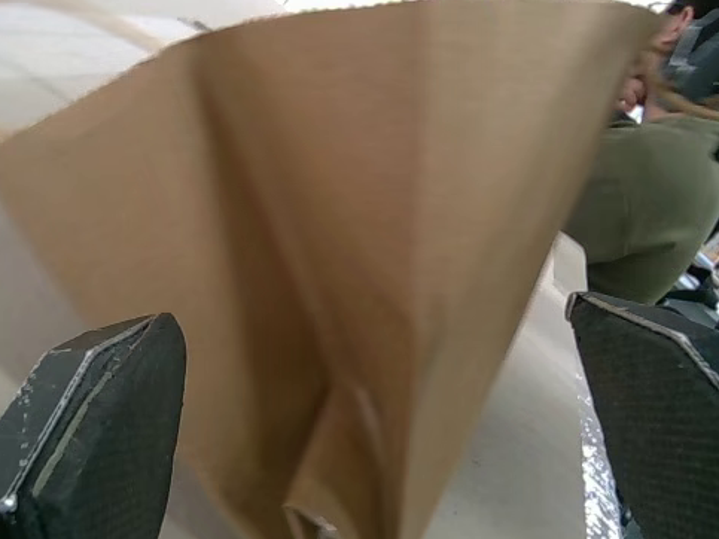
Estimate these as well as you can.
1. what depth is the surface at 712,483 at
~6.6 centimetres
2. what depth is the surface at 655,167 at
~88.4 centimetres
3. what depth is the surface at 46,82 at
~25.8 centimetres
